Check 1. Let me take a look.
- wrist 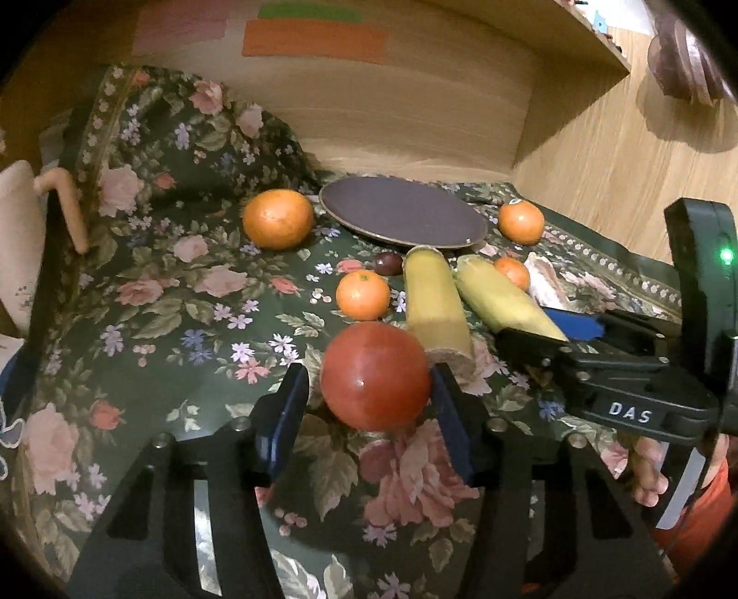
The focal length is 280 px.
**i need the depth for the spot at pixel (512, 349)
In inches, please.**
about 5.9 inches

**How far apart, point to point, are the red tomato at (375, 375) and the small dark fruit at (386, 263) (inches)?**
about 5.6 inches

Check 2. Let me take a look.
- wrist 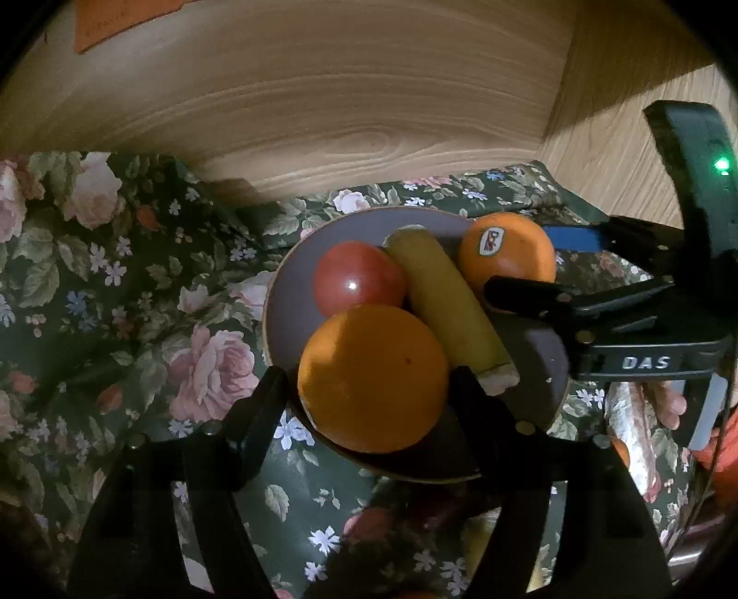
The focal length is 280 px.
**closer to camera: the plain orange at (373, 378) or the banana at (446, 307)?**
the plain orange

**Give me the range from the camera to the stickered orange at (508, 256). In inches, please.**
about 5.7 inches

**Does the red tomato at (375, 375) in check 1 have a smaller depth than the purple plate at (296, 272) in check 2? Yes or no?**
yes

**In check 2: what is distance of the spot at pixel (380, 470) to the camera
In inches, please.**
about 4.1 inches

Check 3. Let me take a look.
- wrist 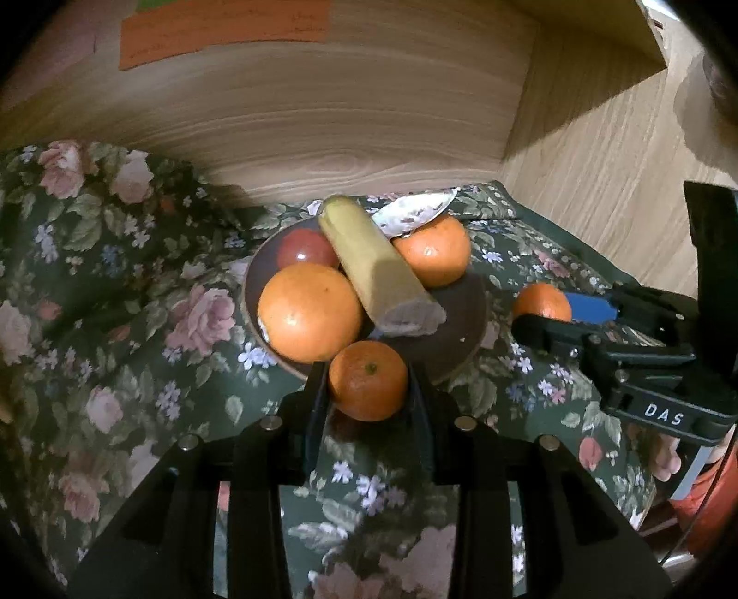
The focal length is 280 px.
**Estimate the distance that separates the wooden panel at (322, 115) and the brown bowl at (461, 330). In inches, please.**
about 10.0 inches

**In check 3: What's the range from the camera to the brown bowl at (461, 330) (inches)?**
about 8.0 inches

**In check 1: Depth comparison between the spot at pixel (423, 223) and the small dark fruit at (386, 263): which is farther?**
the spot at pixel (423, 223)

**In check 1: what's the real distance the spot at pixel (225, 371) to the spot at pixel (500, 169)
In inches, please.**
about 23.1 inches

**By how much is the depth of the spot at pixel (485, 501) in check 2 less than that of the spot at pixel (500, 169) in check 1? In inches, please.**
15.2 inches

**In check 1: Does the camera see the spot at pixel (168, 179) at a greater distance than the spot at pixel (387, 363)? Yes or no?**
yes

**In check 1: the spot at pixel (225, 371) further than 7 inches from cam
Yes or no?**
no

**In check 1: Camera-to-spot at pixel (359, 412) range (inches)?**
about 3.7 inches

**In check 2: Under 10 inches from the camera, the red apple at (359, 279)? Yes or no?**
yes

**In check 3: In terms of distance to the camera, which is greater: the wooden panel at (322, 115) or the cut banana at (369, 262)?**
the wooden panel

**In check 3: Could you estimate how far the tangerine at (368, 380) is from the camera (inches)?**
about 4.0 inches

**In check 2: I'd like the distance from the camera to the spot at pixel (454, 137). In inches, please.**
about 10.6 inches

